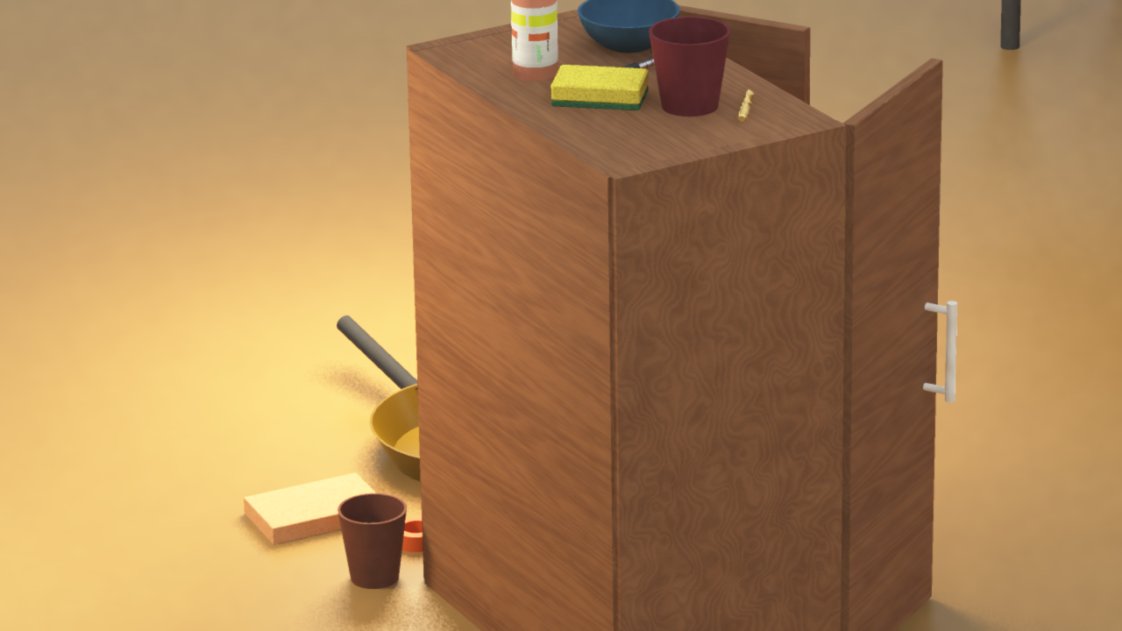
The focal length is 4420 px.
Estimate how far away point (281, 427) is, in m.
5.316
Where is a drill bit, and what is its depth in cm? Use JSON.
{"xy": [745, 107], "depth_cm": 449.0}
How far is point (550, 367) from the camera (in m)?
4.550
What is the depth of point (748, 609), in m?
4.624
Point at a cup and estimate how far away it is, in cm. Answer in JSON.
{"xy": [689, 63], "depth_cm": 445.9}
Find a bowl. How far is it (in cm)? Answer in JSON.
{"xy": [624, 21], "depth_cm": 471.2}
